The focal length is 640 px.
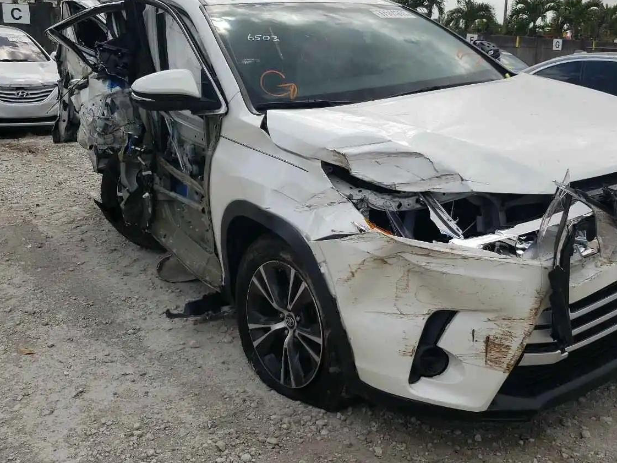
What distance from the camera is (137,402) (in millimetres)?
3182

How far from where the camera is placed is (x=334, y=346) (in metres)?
2.60

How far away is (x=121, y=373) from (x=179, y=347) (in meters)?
0.36

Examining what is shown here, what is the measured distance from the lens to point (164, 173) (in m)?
4.10

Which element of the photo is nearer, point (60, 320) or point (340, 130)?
point (340, 130)

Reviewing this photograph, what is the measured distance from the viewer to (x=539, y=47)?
28174mm

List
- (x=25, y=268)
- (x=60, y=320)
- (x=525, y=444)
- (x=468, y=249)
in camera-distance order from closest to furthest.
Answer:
(x=468, y=249) < (x=525, y=444) < (x=60, y=320) < (x=25, y=268)

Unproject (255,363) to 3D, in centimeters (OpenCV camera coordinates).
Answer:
(-26, 65, 323)

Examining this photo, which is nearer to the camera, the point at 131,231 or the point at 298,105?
the point at 298,105

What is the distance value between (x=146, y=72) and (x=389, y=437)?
2.76 metres

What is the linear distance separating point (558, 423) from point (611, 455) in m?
0.26

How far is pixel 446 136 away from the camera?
2.60m

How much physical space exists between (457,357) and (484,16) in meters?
34.7

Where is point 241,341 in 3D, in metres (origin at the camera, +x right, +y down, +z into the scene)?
(-0.33, 0.55, 3.31)

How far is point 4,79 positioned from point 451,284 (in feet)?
30.1

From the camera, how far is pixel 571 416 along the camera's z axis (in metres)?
2.89

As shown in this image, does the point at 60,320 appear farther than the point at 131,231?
No

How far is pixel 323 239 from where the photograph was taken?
2.48 m

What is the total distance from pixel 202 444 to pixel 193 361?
732mm

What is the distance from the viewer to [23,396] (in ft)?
10.8

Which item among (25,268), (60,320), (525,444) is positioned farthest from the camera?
(25,268)

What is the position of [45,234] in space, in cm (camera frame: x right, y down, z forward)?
(-220, 2, 553)

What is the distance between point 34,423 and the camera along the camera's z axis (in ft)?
10.0
